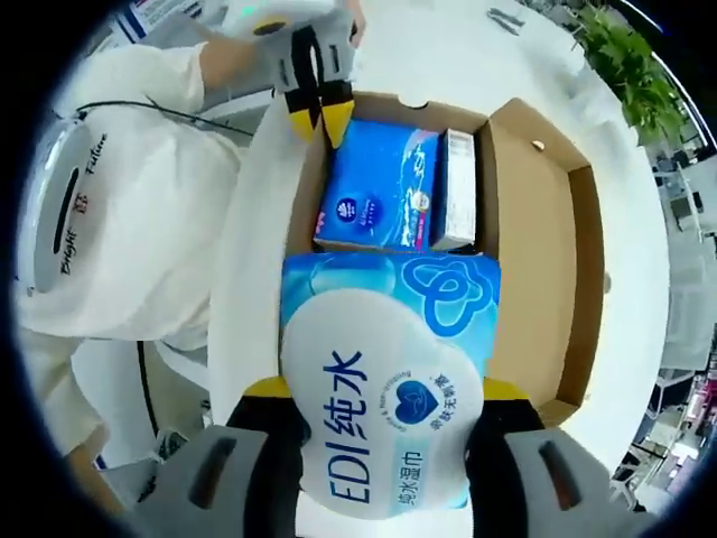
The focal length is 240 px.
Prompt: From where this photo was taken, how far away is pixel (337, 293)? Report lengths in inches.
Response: 3.2 in

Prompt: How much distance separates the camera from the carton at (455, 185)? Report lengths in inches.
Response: 7.5 in

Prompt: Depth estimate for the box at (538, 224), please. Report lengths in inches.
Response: 7.2 in

